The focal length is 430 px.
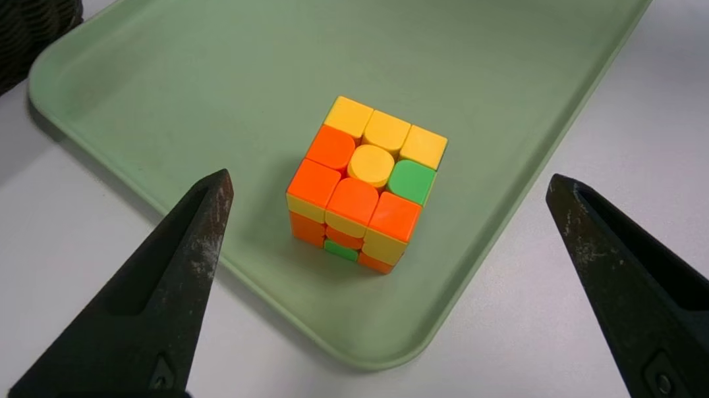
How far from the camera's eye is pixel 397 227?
0.173 metres

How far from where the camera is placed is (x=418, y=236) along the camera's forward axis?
0.230 m

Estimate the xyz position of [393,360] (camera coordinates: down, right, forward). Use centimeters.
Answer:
(7.5, 1.8, 19.6)

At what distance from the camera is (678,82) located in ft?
0.959

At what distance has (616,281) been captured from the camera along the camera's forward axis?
90 millimetres

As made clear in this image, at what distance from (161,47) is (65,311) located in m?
0.164

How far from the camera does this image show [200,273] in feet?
0.315

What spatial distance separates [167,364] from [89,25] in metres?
0.257

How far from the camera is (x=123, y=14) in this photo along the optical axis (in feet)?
0.881

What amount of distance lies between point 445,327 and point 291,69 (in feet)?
0.586

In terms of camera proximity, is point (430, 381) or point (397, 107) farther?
point (397, 107)

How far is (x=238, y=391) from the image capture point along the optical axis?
195 millimetres

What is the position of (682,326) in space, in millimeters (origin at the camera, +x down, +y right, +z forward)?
(22, 56, 72)

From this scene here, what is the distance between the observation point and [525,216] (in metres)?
0.243

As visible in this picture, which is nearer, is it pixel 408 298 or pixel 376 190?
pixel 376 190

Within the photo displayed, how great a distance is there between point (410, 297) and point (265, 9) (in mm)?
211

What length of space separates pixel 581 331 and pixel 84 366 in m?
0.227

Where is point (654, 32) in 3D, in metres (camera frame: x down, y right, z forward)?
(-0.123, 0.222, 0.310)

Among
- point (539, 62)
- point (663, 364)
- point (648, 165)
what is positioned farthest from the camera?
point (539, 62)

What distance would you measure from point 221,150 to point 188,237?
15.9 centimetres

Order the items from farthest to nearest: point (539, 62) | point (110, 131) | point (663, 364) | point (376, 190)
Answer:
point (539, 62), point (110, 131), point (376, 190), point (663, 364)

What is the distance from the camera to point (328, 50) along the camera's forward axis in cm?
27.6

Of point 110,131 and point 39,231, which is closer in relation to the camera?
point 39,231
